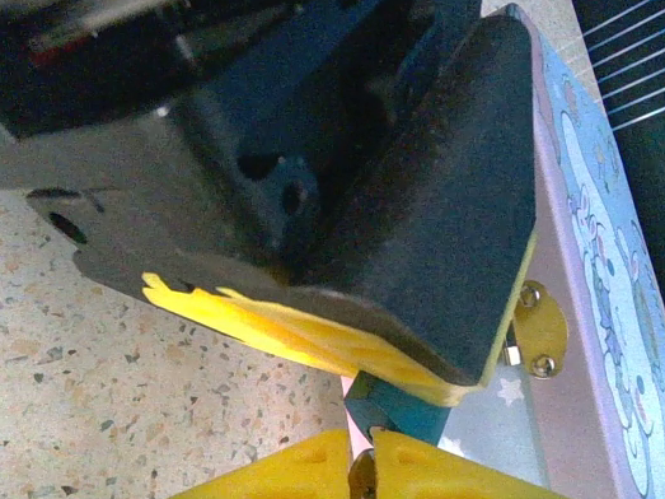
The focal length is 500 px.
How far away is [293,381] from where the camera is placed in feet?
0.523

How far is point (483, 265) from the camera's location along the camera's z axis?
6.9cm

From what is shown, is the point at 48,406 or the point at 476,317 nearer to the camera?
the point at 476,317

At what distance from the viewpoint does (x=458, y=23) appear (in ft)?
0.238

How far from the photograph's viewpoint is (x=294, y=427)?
15.5 centimetres

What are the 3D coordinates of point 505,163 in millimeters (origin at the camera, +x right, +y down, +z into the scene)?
(25, -12, 72)

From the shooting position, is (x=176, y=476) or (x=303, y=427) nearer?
(x=176, y=476)

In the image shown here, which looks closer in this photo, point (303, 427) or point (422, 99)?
point (422, 99)

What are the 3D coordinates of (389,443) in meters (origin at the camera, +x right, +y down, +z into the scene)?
(0.010, 0.032, 0.081)

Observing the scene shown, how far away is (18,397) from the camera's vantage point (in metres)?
0.111

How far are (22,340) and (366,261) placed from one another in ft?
0.321

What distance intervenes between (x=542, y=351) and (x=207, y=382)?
0.295 ft

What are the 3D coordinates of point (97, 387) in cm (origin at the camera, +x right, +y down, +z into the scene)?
(-5.7, 3.4, 12.1)

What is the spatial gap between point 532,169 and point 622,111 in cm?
52.9

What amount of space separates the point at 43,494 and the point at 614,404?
13.4 cm

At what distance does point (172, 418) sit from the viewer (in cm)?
13.1

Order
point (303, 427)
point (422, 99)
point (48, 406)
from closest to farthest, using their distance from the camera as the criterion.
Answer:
1. point (422, 99)
2. point (48, 406)
3. point (303, 427)

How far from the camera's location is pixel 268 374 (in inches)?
6.07

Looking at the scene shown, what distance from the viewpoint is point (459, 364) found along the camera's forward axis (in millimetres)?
65

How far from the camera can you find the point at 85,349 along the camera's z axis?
0.122 metres

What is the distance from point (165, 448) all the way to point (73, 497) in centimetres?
2.3

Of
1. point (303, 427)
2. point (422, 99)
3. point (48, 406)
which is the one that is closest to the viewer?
point (422, 99)

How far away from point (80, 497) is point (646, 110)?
57.9 centimetres
